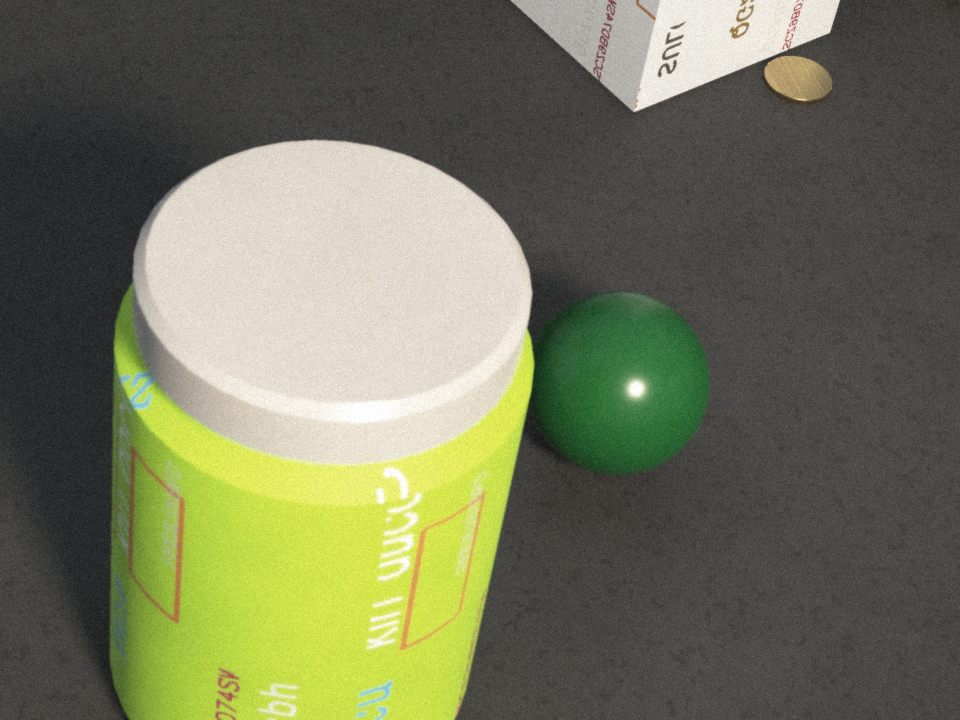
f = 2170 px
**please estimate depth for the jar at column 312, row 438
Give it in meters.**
Around 0.358m.

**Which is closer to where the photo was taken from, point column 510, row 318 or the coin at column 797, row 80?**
Point column 510, row 318 is closer to the camera.

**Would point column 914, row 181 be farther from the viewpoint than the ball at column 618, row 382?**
Yes.

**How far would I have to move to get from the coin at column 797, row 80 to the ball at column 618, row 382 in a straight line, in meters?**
My estimate is 0.176m.

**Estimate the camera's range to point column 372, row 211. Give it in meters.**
Roughly 0.388m from the viewpoint.

